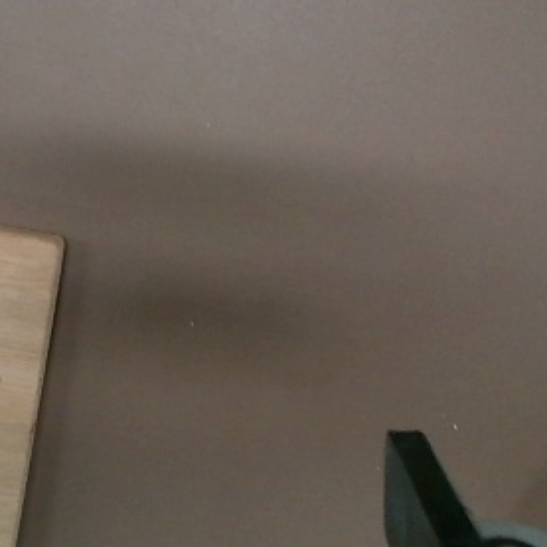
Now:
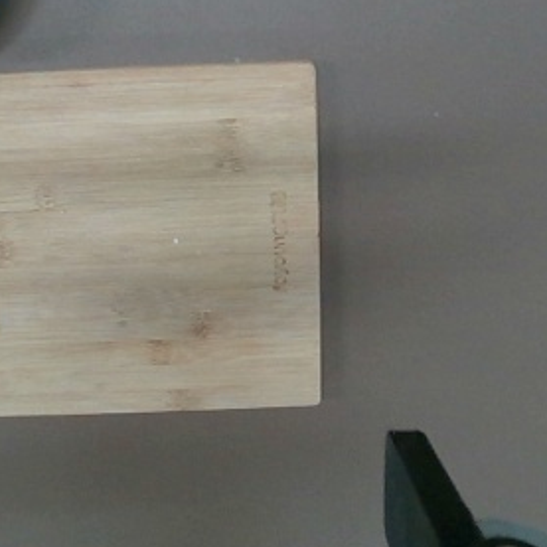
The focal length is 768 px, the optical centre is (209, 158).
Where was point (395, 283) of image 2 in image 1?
[113, 497]
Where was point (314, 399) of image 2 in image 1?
out of view
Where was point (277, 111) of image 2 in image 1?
[7, 288]
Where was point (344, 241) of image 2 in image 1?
[64, 441]
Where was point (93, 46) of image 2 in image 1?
out of view
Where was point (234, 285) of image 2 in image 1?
out of view
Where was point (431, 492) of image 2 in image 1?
on the gripper
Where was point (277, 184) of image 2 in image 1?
out of view
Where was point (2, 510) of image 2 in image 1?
out of view
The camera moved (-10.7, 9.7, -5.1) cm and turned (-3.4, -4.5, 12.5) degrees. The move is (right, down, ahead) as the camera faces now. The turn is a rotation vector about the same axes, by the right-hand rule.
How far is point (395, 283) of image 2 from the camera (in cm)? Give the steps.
Same point in image 1: (113, 497)
Lens distortion: small
With the camera's turn undone = (113, 497) rotated by (3.4, 4.5, -12.5) degrees = (243, 449)
Disparity in y = 449 - 283 = 166 px
Pixels from centre = 449 - 158 = 291 px
Depth = (focal length * move down - pixels from centre * move ahead) / disparity = (768 * 9.7 - 291 * (-5.1)) / 166 = (7449.6 - (-1484.1)) / 166 = 8933.7 / 166 = 53.8 cm
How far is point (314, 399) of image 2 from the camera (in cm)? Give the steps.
Same point in image 1: out of view, so can't triangulate
Depth by eye ~ 53.2 cm
